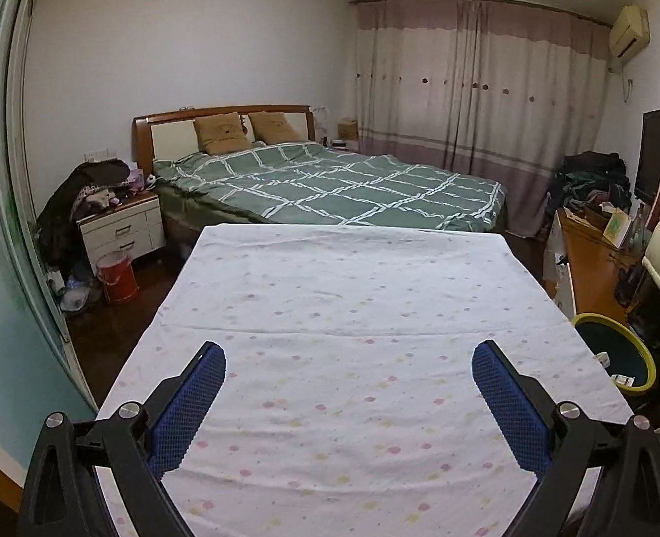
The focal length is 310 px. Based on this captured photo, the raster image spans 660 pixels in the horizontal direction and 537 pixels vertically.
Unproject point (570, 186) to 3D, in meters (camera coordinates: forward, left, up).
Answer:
(1.715, -1.811, 0.614)

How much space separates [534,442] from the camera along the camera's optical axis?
5.9 cm

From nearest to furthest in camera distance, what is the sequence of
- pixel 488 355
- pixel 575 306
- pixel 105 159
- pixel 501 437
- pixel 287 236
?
pixel 488 355 < pixel 501 437 < pixel 287 236 < pixel 575 306 < pixel 105 159

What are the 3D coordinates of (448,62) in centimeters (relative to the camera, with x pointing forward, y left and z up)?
(248.1, -121.4, 214.3)

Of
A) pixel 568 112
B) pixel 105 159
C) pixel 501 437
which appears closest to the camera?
pixel 501 437

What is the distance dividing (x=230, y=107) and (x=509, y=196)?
276.5 centimetres

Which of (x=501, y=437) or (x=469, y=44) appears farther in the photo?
(x=469, y=44)

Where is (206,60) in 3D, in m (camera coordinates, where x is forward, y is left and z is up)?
(1.935, 1.039, 1.693)

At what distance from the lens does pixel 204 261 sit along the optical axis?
506mm

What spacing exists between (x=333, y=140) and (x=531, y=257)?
101.89 inches

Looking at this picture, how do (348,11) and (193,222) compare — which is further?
(348,11)

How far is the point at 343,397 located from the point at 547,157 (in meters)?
3.11

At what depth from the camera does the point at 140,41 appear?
1.43 meters

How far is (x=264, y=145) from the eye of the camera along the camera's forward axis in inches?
94.06

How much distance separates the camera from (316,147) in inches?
104.38

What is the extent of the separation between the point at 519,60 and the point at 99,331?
3.98 m

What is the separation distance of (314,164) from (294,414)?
2129mm

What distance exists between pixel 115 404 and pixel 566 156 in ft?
10.01

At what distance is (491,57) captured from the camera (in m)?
2.19

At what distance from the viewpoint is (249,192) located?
146.8 centimetres

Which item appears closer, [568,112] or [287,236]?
[287,236]

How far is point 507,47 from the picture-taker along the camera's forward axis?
2040mm

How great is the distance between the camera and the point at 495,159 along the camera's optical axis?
260.0cm
